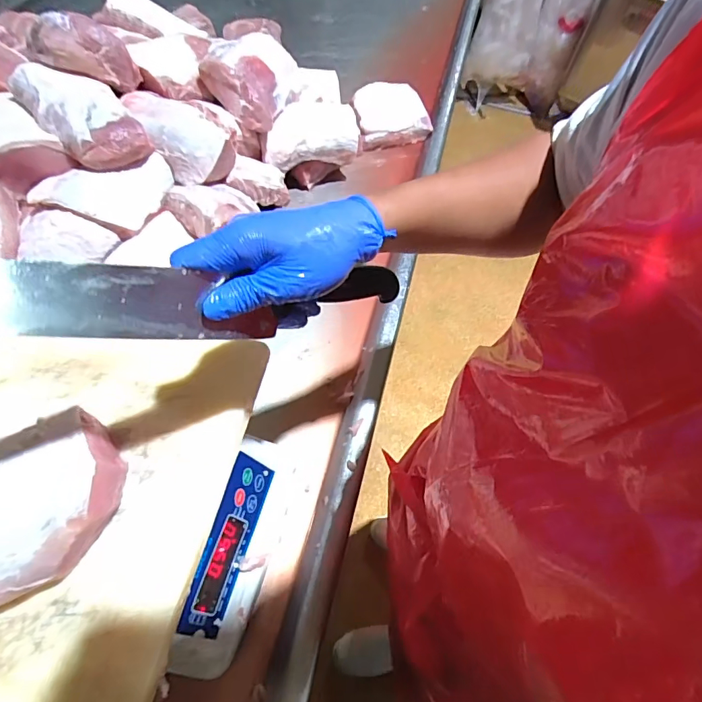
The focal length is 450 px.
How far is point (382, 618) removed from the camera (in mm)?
1217

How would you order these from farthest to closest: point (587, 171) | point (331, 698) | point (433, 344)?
point (433, 344)
point (331, 698)
point (587, 171)

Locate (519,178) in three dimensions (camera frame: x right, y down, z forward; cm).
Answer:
(14.1, -14.4, 36.4)

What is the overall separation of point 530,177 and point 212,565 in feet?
1.510

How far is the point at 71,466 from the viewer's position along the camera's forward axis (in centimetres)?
35.0

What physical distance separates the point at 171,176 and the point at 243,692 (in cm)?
65.7

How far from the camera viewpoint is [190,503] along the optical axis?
397 mm

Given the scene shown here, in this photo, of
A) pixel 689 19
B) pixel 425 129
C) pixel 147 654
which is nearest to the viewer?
pixel 689 19

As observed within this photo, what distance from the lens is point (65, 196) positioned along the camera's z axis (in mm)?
610

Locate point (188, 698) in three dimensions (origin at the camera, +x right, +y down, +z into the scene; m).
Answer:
(-0.163, 0.350, 0.468)

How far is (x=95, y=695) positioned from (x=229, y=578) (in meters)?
0.144

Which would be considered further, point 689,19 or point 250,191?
point 250,191

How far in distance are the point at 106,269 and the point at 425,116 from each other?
0.825 m

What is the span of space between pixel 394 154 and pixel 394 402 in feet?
2.721

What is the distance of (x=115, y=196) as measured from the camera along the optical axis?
0.644 metres

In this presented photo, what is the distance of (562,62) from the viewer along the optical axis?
89.77 inches

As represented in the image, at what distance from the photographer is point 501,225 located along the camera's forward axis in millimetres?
364

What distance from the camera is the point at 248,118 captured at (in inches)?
27.74

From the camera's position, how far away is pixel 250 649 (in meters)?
0.492

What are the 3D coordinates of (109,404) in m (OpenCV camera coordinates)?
(-0.225, 0.050, 0.435)

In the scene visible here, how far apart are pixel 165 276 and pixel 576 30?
2.666 m

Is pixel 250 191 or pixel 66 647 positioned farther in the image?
pixel 250 191

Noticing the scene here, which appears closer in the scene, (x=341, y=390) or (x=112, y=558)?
(x=112, y=558)
